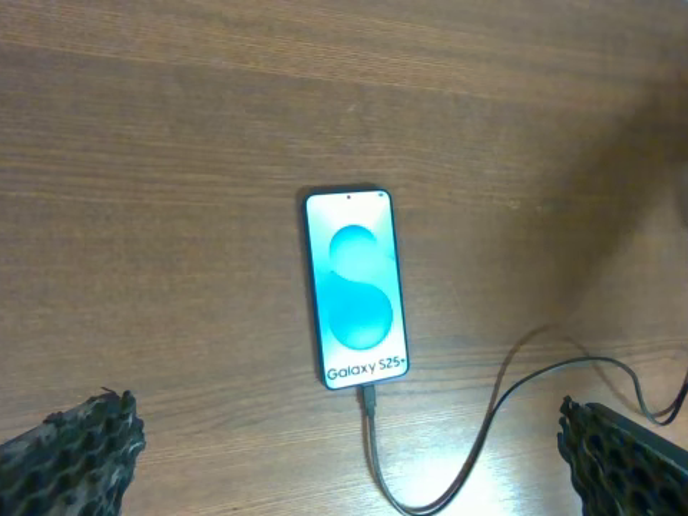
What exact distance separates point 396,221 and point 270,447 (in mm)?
211

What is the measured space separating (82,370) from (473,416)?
32.2cm

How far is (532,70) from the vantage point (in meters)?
0.46

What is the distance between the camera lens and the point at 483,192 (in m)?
0.44

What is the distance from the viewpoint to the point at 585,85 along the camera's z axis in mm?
483

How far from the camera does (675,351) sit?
512 mm

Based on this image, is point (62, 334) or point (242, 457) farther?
point (242, 457)

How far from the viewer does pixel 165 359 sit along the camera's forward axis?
0.34 m

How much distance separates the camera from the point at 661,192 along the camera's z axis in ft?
1.69

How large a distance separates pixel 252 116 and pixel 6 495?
0.34 meters

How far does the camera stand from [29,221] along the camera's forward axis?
0.32m

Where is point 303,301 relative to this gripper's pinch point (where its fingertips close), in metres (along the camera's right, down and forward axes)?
(-0.035, 0.001, 0.281)

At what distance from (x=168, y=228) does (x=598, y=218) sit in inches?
16.57

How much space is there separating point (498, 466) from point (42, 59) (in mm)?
495

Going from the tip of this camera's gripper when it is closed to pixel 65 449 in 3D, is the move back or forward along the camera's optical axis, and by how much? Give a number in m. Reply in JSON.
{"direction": "back", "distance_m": 0.021}

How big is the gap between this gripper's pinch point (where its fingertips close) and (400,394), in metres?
0.32

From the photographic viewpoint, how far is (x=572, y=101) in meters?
0.48

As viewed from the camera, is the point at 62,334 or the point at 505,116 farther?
the point at 505,116

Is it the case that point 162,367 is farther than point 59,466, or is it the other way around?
point 162,367

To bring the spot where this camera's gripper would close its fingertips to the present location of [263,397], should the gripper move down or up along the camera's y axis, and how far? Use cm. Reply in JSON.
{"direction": "down", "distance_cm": 7.5}

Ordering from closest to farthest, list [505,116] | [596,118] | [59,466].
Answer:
[59,466] → [505,116] → [596,118]

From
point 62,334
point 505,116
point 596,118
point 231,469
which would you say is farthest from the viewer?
point 596,118

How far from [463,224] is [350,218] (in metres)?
0.12

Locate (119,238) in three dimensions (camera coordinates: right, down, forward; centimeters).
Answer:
(-15.9, -1.4, 33.6)

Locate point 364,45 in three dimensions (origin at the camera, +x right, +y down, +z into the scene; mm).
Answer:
(18, -185, 403)

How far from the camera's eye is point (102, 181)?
334 mm

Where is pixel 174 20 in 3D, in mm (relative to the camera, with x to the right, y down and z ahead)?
(-128, -178, 353)
